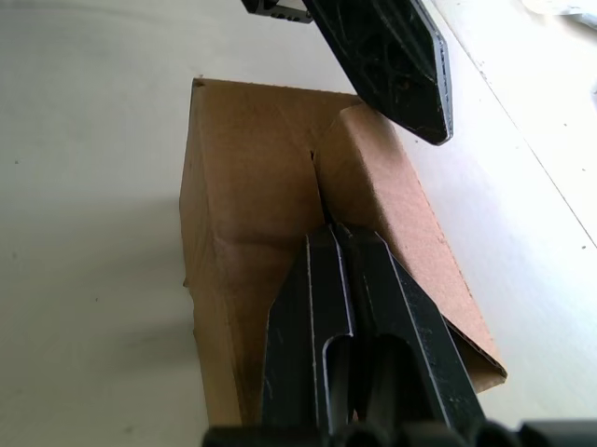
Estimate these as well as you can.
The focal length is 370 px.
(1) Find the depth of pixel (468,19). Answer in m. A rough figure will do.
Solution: About 0.32 m
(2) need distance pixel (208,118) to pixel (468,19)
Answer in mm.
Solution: About 321 mm
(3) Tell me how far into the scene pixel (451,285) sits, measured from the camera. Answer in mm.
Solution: About 93 mm
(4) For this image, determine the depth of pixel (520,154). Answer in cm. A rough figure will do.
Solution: About 24 cm
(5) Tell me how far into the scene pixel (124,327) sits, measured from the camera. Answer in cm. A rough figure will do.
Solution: About 12 cm
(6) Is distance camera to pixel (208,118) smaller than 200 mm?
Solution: Yes
